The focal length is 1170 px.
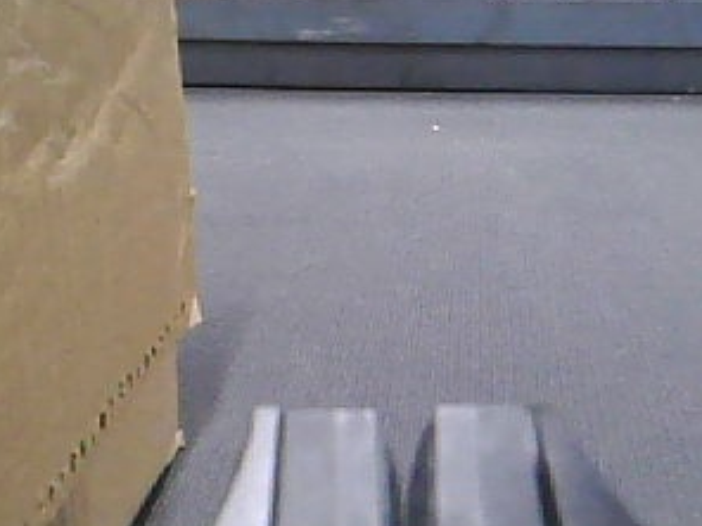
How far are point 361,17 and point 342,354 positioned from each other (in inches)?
21.60

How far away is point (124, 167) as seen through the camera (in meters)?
0.354

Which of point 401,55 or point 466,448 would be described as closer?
point 466,448

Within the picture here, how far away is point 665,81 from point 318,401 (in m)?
0.616

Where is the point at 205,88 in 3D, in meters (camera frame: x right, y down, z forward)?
(-0.131, -0.157, 1.050)

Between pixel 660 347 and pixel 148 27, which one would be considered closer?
pixel 148 27

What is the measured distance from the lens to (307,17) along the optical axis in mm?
1021

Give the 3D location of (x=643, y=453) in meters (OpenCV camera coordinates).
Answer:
(0.111, 0.072, 0.445)

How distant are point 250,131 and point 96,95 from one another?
567 millimetres

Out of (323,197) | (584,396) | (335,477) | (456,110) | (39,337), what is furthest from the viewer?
(456,110)

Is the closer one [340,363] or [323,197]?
[340,363]

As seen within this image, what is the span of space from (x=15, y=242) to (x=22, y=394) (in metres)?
0.037

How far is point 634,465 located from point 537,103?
0.563 meters

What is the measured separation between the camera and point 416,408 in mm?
504

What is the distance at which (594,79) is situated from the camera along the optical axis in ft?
3.315

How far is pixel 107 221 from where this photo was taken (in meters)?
0.342

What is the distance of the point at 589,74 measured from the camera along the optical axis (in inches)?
39.77

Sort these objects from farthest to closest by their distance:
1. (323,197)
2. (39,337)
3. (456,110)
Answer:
(456,110) → (323,197) → (39,337)

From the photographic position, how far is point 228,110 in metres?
0.963

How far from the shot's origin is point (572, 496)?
3.79 inches

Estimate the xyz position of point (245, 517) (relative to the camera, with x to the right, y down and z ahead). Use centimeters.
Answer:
(-0.8, 2.0, 9.6)

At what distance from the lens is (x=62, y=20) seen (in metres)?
0.303

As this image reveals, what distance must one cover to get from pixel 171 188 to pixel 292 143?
0.448m
